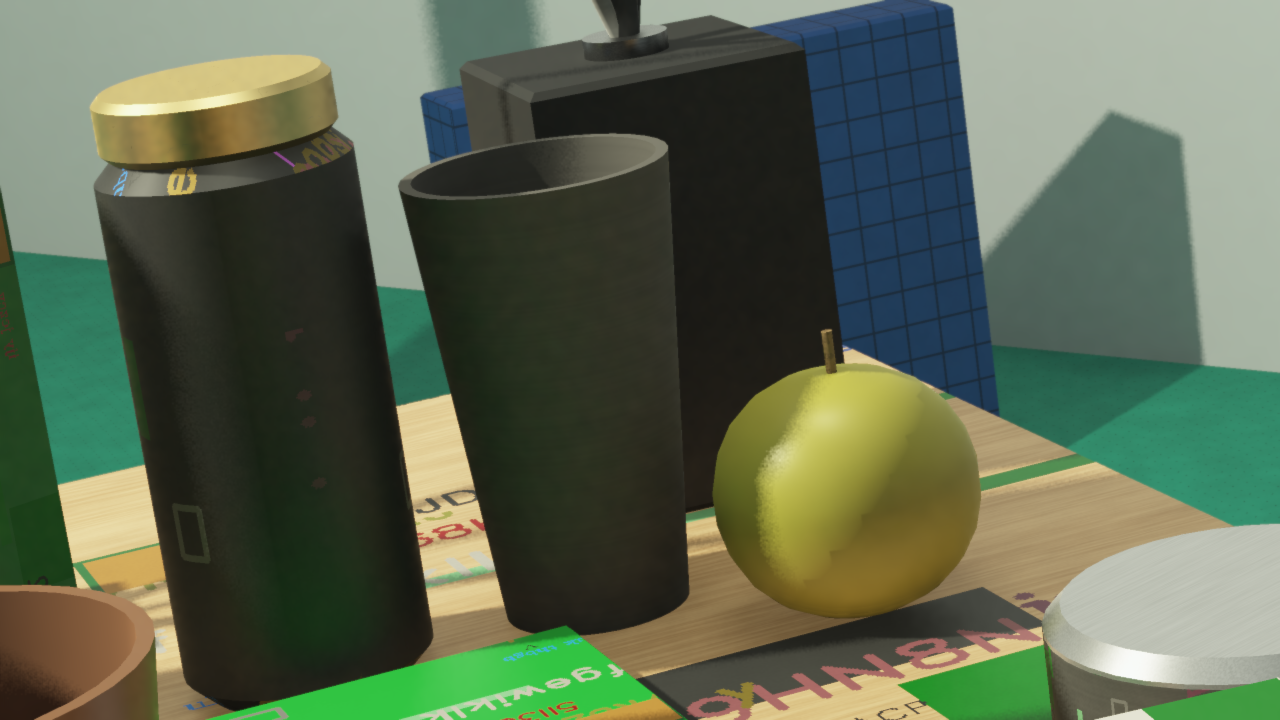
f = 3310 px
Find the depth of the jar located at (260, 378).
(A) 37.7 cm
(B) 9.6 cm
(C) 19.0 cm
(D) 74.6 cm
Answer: D
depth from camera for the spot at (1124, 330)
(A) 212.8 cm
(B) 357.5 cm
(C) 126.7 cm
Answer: B
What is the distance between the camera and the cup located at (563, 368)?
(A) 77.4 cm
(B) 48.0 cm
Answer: A
